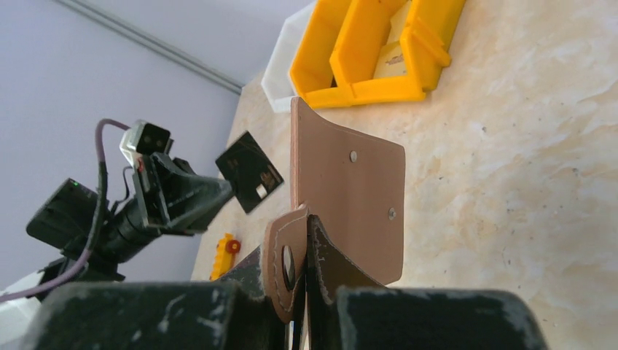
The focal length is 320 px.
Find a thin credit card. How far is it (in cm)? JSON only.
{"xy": [245, 167], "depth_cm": 33.9}
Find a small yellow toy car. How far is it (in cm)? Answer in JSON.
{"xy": [228, 246], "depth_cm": 62.0}
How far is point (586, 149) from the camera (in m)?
0.226
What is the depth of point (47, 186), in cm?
70.2
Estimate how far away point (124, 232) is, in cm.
37.3
